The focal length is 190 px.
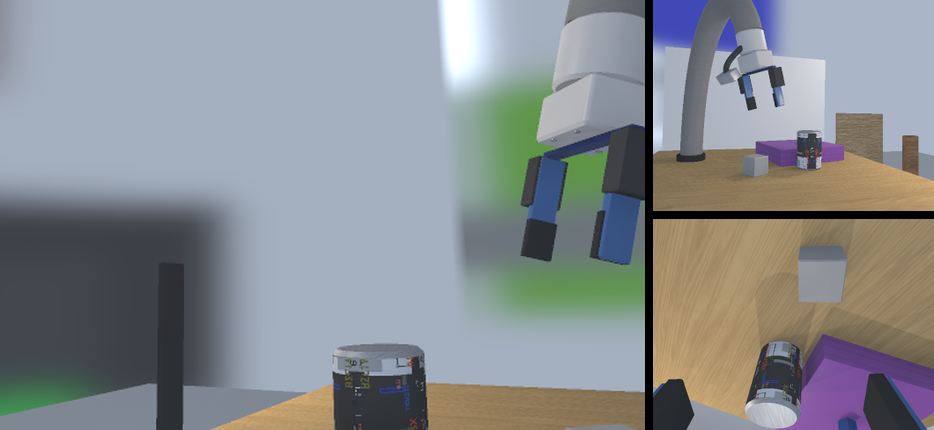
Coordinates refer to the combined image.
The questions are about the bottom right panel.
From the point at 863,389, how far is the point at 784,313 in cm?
17.0

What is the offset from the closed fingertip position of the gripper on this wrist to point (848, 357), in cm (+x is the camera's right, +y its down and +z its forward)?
(8.8, 1.0, 17.6)

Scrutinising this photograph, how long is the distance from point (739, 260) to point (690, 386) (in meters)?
0.320

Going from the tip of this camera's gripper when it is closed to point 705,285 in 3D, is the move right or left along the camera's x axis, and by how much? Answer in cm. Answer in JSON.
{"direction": "left", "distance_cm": 11.3}

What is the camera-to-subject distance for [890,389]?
0.089 metres

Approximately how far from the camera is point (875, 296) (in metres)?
0.259

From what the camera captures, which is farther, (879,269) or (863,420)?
(863,420)

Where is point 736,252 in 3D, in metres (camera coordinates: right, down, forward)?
(-0.070, -0.088, 0.237)

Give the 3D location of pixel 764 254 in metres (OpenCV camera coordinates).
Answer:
(-0.036, -0.085, 0.236)

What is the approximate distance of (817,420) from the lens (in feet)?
1.213

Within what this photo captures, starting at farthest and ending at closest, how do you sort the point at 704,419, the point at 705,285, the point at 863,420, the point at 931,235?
1. the point at 704,419
2. the point at 863,420
3. the point at 705,285
4. the point at 931,235

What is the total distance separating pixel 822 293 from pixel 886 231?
0.317ft

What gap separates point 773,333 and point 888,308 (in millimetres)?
173

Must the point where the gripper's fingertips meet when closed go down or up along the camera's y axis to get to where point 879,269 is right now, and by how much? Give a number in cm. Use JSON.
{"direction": "up", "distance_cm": 10.5}

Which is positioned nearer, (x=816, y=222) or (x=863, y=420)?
(x=816, y=222)

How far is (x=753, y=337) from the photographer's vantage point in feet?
1.052

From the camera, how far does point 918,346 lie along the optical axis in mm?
307

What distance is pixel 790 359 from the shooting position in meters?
0.291

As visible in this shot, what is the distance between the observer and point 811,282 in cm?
20.2

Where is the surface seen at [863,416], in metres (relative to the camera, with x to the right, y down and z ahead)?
(0.125, 0.165, 0.349)

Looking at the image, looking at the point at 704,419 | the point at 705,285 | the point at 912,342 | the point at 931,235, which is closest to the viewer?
the point at 931,235

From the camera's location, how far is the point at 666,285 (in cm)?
27.2

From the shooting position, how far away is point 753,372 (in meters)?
0.377

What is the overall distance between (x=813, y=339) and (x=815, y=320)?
0.126 feet

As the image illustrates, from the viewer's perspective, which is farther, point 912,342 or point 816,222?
point 912,342

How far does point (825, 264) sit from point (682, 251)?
179mm

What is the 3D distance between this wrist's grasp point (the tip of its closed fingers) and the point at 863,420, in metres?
0.320
